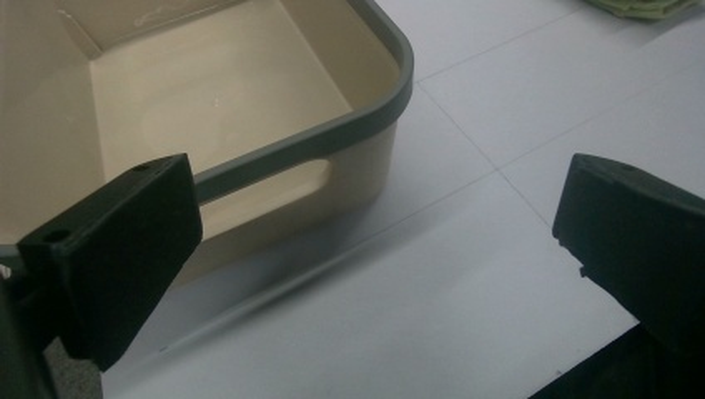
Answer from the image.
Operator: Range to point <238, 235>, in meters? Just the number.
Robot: 0.174
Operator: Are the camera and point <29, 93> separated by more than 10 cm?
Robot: yes
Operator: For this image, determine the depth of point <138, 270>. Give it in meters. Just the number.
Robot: 0.068
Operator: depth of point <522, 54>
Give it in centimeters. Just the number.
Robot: 27.9
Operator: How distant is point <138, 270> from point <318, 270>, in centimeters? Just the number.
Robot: 13.9
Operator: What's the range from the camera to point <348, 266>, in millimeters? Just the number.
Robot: 204
